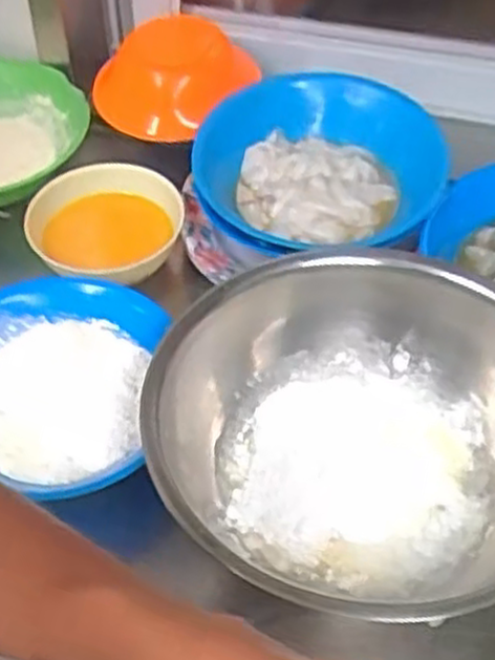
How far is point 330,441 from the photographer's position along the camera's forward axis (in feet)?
2.086

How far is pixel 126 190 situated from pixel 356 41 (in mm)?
268

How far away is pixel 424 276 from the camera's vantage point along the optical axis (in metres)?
0.628

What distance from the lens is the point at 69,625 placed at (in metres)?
0.329

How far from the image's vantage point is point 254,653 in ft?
1.022

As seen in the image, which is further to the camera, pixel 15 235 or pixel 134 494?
pixel 15 235

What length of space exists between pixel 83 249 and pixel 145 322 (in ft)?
0.578

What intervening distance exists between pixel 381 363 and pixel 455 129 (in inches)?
13.19

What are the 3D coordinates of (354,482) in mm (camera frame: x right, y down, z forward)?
(79, 115, 612)

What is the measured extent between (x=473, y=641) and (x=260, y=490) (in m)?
0.181

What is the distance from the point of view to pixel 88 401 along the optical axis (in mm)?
641

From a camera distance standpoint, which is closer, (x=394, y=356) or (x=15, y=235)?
(x=394, y=356)

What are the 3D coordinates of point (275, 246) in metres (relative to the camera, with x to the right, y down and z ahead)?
(0.020, -0.064, 0.673)

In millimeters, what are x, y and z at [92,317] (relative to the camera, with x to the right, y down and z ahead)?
(-132, -9, 687)

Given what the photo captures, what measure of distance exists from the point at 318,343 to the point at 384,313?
57 mm

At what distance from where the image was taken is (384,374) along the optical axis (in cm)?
67.4

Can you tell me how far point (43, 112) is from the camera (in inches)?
34.29

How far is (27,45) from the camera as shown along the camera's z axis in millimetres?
856

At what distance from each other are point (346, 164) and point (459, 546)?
359 mm

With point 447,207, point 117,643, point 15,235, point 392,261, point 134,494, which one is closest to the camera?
point 117,643

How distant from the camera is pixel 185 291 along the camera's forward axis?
80.3cm

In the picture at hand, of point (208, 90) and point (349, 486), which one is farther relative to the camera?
point (208, 90)

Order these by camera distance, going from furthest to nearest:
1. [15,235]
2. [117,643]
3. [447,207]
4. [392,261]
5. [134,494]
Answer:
[15,235] → [447,207] → [392,261] → [134,494] → [117,643]
